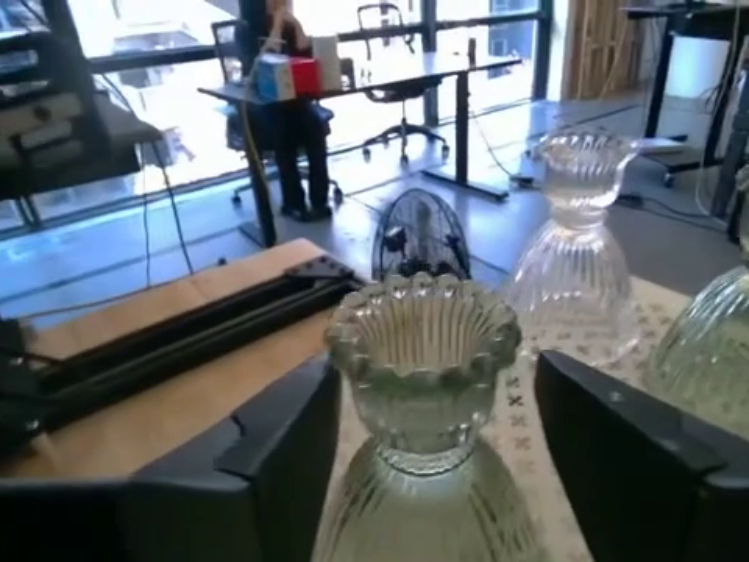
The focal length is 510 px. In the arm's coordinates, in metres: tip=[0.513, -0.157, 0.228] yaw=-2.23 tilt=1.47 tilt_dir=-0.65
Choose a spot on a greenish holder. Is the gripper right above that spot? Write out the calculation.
Greenish holder: pixel (422, 392)
Going straight down, the gripper lands at: (453, 444)
Gap right in the picture ≈ -0.006 m
Gap up in the picture ≈ -0.010 m (as if seen from straight overhead; perspective puts the point's pixel above the landing spot)
Picture right, in the arm's axes = (cos(yaw), sin(yaw)) = (cos(-2.23), sin(-2.23)) = (-0.612, -0.790)
Picture up, in the arm's axes = (-sin(yaw), cos(yaw)) = (0.790, -0.612)
Move = gap right × picture right + gap up × picture up = -0.006 × (-0.612, -0.790) + (-0.010) × (0.790, -0.612) = (-0.004, 0.011) m
Goal = tip + move = (0.513, -0.157) + (-0.004, 0.011) = (0.509, -0.146) m
Distance to move = √((-0.004)² + 0.011²) = 0.012 m
Lined up (within 0.02 m)? 0.012 < 0.02, so yes
